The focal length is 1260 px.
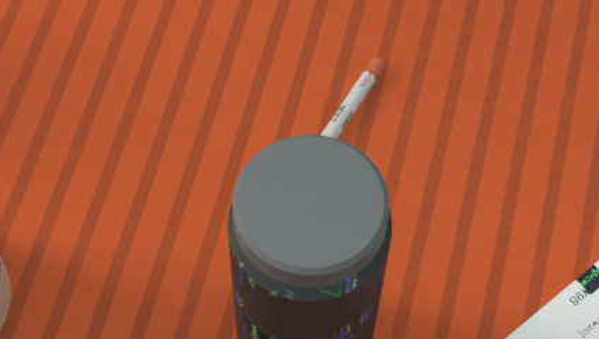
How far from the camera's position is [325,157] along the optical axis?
46.2cm

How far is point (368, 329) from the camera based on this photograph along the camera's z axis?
52.1 centimetres

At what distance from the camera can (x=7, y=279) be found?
58.8 cm

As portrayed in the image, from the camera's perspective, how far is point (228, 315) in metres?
0.595

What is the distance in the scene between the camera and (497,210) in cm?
62.2

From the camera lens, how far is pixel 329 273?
44.3cm

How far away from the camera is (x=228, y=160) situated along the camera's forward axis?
634 mm

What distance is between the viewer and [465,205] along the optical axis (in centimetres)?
62.3

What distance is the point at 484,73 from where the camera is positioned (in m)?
0.660

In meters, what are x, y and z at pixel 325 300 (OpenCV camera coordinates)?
(0.009, 0.047, 0.458)
